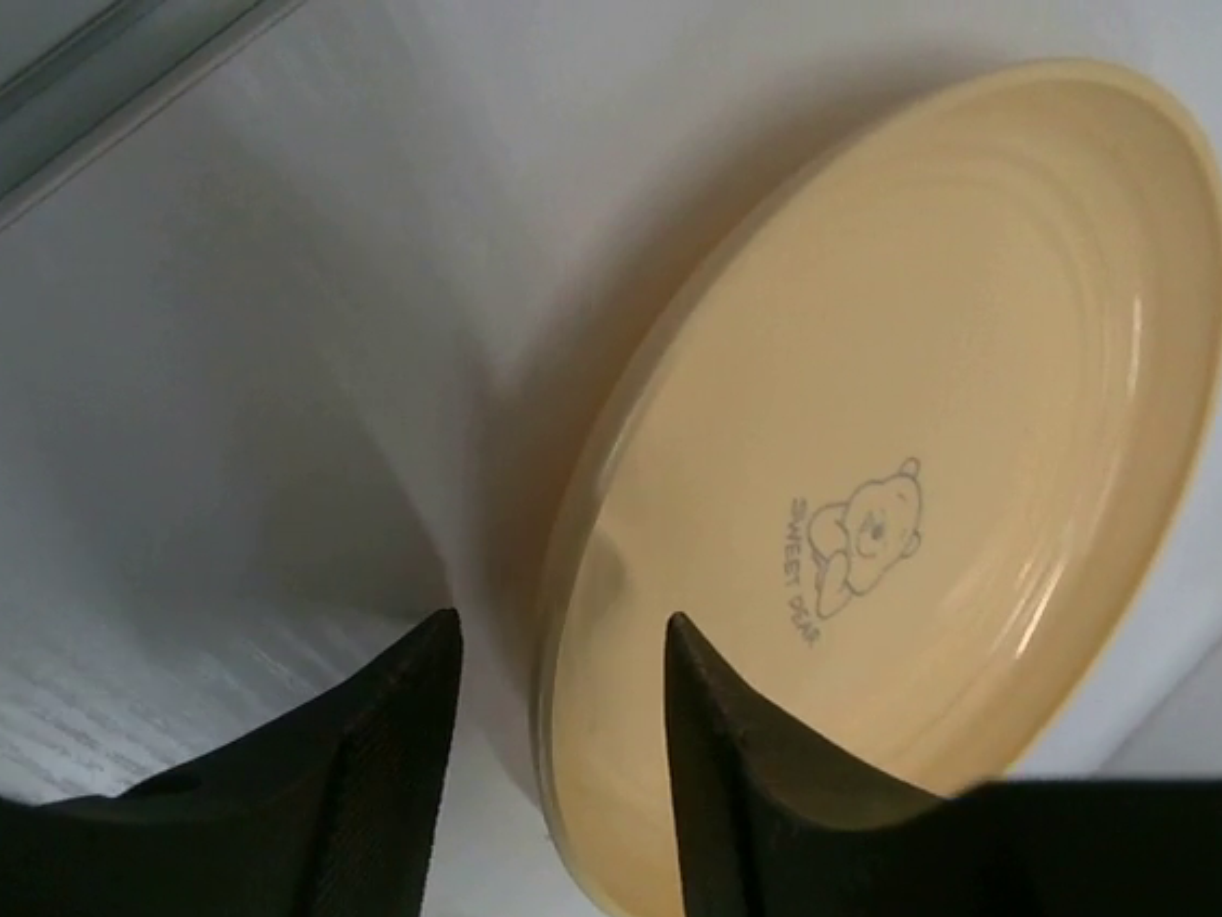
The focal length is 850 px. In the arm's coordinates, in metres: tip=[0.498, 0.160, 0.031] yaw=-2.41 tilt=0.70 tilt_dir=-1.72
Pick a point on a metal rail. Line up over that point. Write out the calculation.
Metal rail: at (50, 109)
Going straight down, the gripper lands at: (521, 591)
Offset right in the picture ~ -0.057 m
Offset up in the picture ~ 0.081 m
Picture right, in the arm's axes = (cos(yaw), sin(yaw)) = (cos(-2.41), sin(-2.41)) = (-0.744, -0.668)
Picture up, in the arm's axes = (-sin(yaw), cos(yaw)) = (0.668, -0.744)
Move = offset right * picture right + offset up * picture up = -0.057 * (-0.744, -0.668) + 0.081 * (0.668, -0.744) = (0.097, -0.022) m
Goal = tip + move = (0.498, 0.160) + (0.097, -0.022) = (0.595, 0.138) m
Distance to move = sqrt(0.097**2 + (-0.022)**2) = 0.099 m
Lined up before the move (within 0.02 m)? 0.099 >= 0.02, so no
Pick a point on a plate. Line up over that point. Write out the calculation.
Plate: at (917, 478)
Going straight down, the gripper lands at: (521, 591)
Offset right in the picture ~ 0.104 m
Offset up in the picture ~ 0.002 m
Picture right, in the arm's axes = (cos(yaw), sin(yaw)) = (cos(-2.41), sin(-2.41)) = (-0.744, -0.668)
Picture up, in the arm's axes = (-sin(yaw), cos(yaw)) = (0.668, -0.744)
Move = offset right * picture right + offset up * picture up = 0.104 * (-0.744, -0.668) + 0.002 * (0.668, -0.744) = (-0.076, -0.071) m
Goal = tip + move = (0.498, 0.160) + (-0.076, -0.071) = (0.422, 0.089) m
Distance to move = sqrt((-0.076)**2 + (-0.071)**2) = 0.104 m
Lined up before the move (within 0.02 m)? 0.104 >= 0.02, so no
